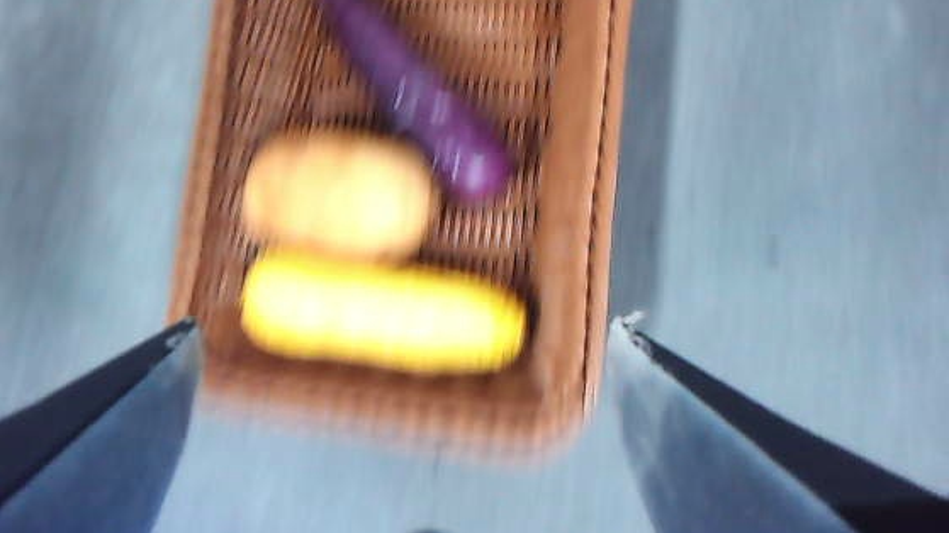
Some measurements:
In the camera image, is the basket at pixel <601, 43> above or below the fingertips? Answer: Above.
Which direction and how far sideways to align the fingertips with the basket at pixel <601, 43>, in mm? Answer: Right: 78 millimeters.
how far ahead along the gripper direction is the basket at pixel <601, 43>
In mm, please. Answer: Around 211 millimeters.
